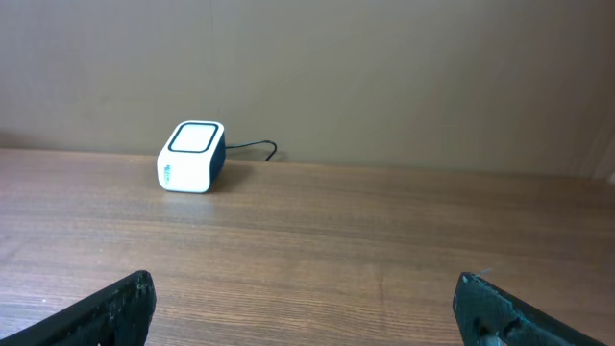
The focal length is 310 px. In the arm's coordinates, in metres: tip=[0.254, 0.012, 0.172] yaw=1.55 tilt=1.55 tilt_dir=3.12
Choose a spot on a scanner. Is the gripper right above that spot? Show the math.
Scanner: pixel (192, 157)
Where the gripper would land: below the picture
Offset right in the picture ~ -0.180 m
Offset up in the picture ~ 0.391 m
Picture right, in the arm's axes = (cos(yaw), sin(yaw)) = (cos(1.55), sin(1.55)) = (0.021, 1.000)
Picture up, in the arm's axes = (-sin(yaw), cos(yaw)) = (-1.000, 0.021)
Move = offset right * picture right + offset up * picture up = -0.180 * (0.021, 1.000) + 0.391 * (-1.000, 0.021) = (-0.395, -0.172) m
Goal = tip + move = (0.254, 0.012) + (-0.395, -0.172) = (-0.141, -0.160) m
Length of the move = sqrt((-0.395)**2 + (-0.172)**2) = 0.431 m
Lined up (within 0.02 m)? 0.431 >= 0.02, so no
